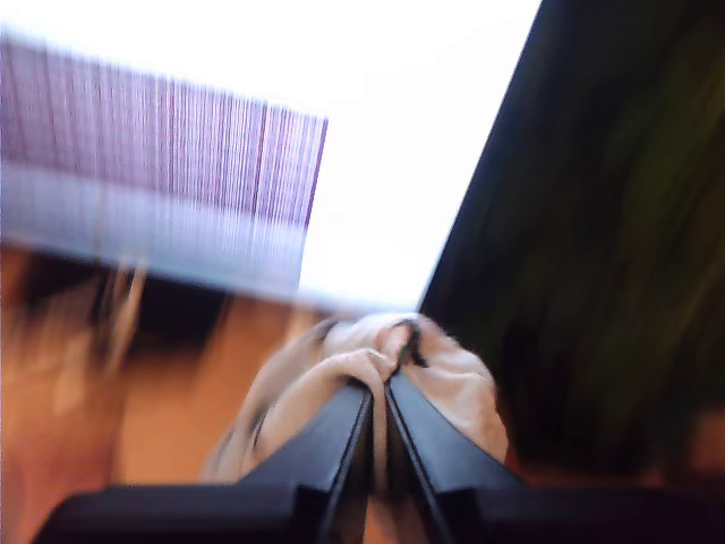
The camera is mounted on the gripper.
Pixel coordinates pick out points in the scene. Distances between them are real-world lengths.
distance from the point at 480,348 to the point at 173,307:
299mm.
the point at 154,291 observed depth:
509mm.
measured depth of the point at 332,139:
339mm.
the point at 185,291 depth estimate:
520mm.
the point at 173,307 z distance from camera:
504mm.
